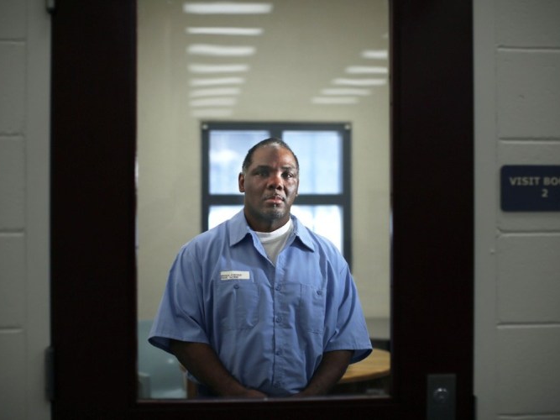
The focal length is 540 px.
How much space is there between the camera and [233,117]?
381 cm

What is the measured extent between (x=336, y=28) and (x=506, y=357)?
307 centimetres

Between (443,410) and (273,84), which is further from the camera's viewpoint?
(273,84)

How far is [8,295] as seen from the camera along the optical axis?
114 centimetres

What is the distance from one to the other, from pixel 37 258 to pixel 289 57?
2.99 meters

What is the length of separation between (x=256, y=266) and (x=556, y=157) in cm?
114

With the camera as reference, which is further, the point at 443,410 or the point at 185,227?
the point at 185,227

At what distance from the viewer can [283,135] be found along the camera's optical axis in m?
3.88

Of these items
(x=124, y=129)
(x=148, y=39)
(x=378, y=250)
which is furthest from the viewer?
(x=378, y=250)

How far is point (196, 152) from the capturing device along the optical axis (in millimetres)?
3723

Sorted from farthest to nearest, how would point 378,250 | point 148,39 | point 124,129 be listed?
point 378,250 → point 148,39 → point 124,129

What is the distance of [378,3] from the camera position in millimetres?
3517

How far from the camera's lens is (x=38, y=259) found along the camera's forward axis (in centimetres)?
114

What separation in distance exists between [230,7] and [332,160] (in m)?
1.27

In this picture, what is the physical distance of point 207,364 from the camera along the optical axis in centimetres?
184

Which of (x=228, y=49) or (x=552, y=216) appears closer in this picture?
(x=552, y=216)

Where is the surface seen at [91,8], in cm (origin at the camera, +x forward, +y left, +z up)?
(116, 40, 43)

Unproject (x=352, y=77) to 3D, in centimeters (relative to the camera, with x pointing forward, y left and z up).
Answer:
(388, -52, 95)

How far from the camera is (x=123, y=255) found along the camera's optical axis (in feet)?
3.80

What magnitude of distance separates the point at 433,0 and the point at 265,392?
1.35m

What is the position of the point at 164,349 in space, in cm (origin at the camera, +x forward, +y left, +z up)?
(191, 41, -49)

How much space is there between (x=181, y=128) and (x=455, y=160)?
2.72m

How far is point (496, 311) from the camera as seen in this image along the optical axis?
4.00ft
